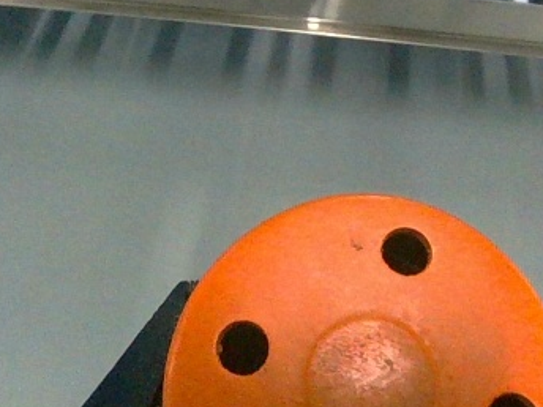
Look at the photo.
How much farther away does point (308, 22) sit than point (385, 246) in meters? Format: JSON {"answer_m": 0.958}
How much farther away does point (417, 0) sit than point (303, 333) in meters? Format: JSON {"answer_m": 0.911}
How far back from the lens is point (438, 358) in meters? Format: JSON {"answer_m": 0.068}
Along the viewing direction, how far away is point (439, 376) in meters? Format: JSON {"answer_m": 0.068}
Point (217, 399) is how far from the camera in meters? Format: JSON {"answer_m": 0.069}
